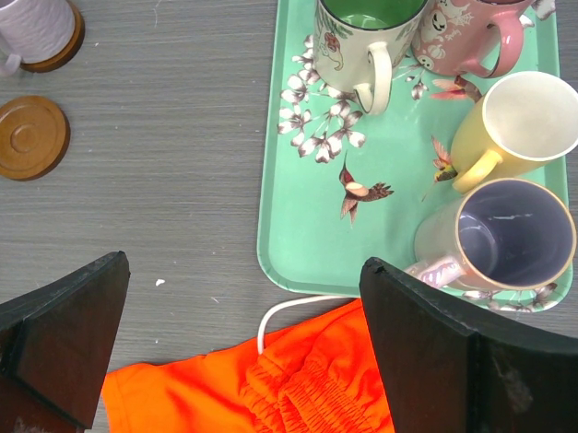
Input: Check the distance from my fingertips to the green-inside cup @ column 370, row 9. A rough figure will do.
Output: 0.40 m
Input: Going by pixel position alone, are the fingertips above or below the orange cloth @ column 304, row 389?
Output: above
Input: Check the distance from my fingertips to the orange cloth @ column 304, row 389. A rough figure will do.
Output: 0.24 m
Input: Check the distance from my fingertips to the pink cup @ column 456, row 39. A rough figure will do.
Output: 0.37 m
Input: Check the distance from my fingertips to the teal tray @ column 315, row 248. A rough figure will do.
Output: 0.29 m
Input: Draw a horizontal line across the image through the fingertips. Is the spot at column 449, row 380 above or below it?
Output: below
